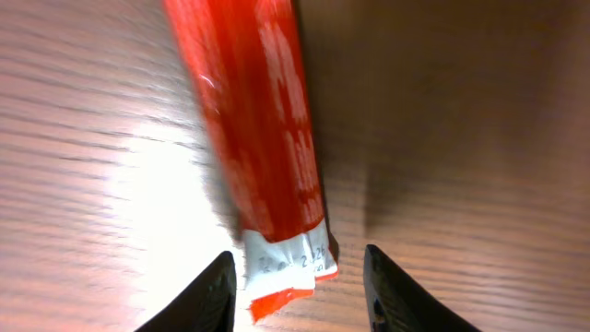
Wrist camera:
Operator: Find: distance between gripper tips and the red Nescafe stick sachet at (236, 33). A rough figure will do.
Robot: Around 0.07 metres.
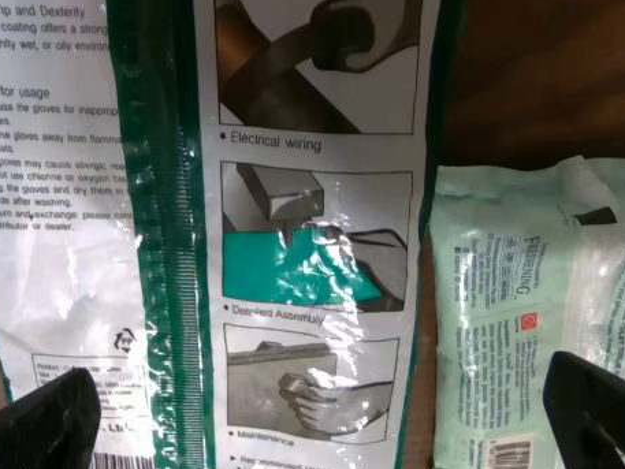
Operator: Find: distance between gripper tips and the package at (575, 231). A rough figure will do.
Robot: Around 0.09 metres.
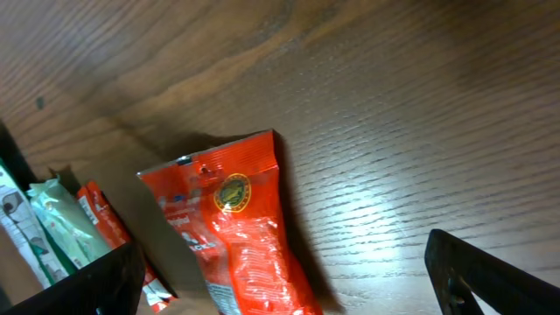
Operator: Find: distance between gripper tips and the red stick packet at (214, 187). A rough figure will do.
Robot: Around 0.12 metres.
